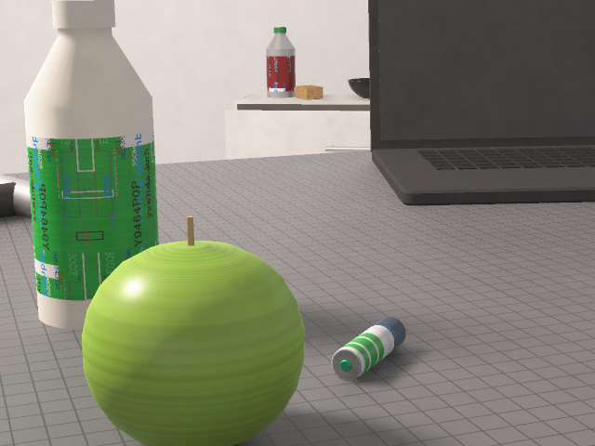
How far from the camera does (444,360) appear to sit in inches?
18.29

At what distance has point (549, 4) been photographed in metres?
1.025

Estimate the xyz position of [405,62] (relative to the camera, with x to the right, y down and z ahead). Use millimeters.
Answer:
(106, -157, 1024)

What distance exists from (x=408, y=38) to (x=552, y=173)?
8.98 inches

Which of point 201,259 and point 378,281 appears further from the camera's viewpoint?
point 378,281

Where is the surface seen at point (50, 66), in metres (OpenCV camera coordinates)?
(-0.118, -0.075, 0.503)

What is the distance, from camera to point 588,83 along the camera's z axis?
1.031 metres

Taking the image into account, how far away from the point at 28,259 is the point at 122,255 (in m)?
0.167

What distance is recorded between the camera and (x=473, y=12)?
1023 mm

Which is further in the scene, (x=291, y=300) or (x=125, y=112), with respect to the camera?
(x=125, y=112)

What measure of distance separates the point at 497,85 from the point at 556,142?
0.081 meters

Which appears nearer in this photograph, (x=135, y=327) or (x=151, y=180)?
(x=135, y=327)

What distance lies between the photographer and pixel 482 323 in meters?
0.515

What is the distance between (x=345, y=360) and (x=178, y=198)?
17.25 inches

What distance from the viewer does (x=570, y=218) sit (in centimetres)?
75.3

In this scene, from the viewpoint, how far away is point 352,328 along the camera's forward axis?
0.511 meters

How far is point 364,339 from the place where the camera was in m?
0.450
